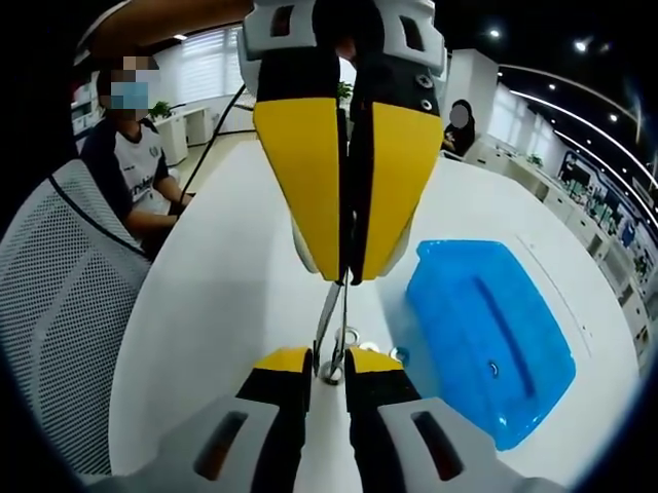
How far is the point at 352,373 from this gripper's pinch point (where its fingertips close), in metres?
0.048

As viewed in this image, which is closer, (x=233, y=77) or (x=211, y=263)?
(x=211, y=263)

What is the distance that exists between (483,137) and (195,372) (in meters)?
5.022

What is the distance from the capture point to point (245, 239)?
22.3 centimetres

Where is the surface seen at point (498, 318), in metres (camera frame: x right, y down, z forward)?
(0.171, 0.069, 0.166)

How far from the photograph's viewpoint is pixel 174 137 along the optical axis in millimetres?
2138

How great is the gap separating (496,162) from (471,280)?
315.6 cm

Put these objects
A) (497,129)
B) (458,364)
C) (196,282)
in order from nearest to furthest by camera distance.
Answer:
(458,364), (196,282), (497,129)

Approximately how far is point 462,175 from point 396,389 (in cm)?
64.1

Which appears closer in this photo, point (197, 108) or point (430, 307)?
point (430, 307)

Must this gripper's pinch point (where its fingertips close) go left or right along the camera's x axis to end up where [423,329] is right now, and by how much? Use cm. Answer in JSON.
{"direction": "right", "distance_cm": 7.1}

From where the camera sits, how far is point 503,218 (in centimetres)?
35.3

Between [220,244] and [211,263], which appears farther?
[220,244]

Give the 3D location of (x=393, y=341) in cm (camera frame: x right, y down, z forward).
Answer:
(4.8, 7.0, 15.3)

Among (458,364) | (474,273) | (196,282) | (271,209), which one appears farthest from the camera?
(271,209)

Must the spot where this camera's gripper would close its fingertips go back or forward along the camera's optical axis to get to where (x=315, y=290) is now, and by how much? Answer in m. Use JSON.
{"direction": "forward", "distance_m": 0.058}

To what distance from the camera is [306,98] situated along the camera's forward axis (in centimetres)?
4.4

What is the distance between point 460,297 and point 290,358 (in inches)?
6.99

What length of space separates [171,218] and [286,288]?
54.9 cm

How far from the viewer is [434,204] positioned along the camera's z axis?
336 millimetres

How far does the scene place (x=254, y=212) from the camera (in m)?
0.265

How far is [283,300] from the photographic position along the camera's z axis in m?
0.173

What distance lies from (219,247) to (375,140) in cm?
20.9

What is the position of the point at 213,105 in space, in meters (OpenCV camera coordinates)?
(-2.226, -2.782, 2.986)

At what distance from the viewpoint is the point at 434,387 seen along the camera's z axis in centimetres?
12.3

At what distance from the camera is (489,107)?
2700 mm

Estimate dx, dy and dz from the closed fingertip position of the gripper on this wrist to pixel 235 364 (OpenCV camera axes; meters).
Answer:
(-0.070, 0.016, 0.001)
